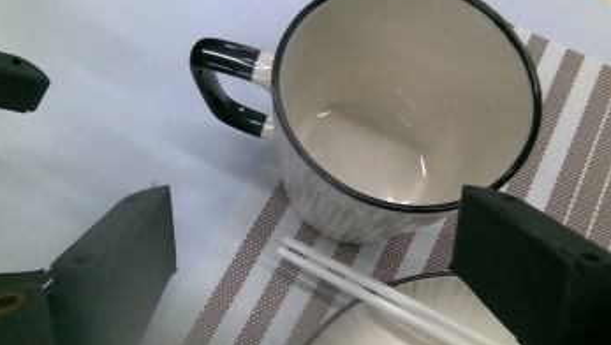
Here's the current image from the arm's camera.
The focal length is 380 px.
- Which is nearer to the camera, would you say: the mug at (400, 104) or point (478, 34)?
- Point (478, 34).
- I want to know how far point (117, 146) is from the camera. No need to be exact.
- About 22cm.
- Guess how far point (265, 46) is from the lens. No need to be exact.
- About 24cm.
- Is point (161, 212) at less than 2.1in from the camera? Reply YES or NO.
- NO.
